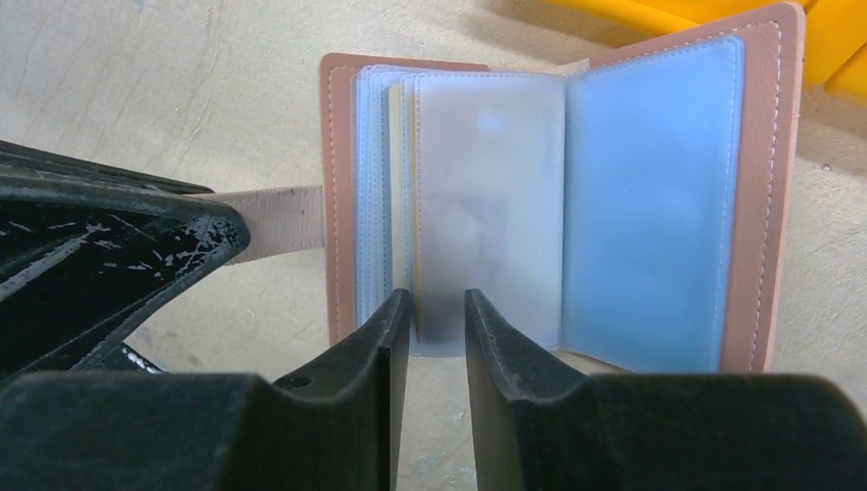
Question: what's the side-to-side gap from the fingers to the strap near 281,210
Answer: Left by 1.8 inches.

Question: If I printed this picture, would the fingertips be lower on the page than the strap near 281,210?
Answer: Yes.

